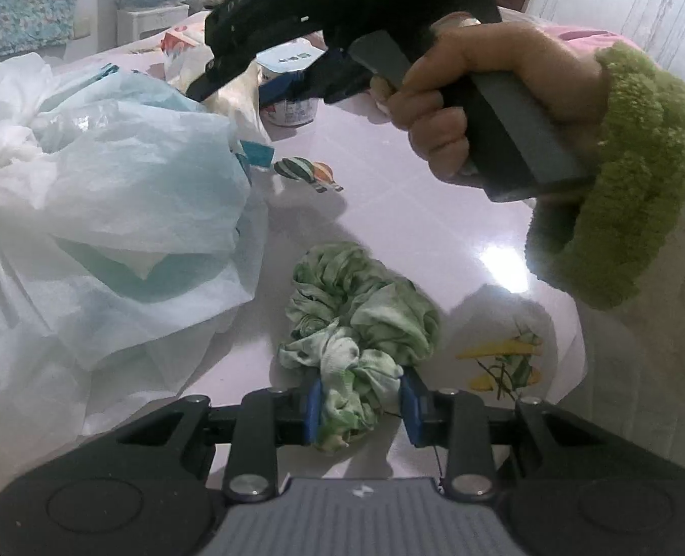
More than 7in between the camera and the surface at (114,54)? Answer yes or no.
Yes
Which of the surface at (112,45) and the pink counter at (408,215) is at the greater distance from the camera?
The farther one is the surface at (112,45).
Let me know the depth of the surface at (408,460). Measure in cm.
Looks like 16.8cm.
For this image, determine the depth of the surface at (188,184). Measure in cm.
I'd say 12.7cm.
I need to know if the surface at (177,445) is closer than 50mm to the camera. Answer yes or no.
No
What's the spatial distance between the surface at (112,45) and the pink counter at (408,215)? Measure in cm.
It comes to 176.1cm.
